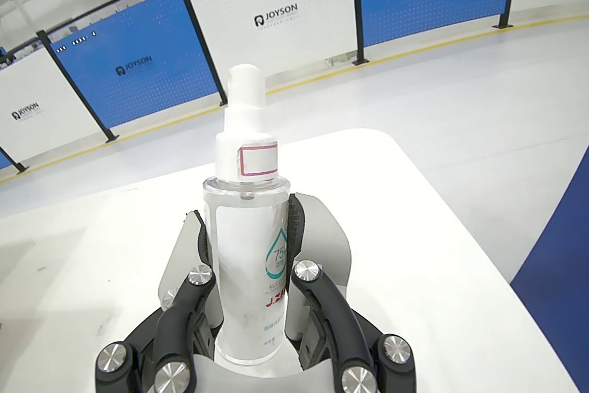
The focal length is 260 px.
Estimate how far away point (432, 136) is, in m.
1.375
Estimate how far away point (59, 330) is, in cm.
22.1
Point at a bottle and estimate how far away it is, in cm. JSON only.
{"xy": [245, 198], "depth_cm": 9.6}
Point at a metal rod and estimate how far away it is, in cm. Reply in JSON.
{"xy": [41, 33], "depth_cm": 223.3}
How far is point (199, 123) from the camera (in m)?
2.489
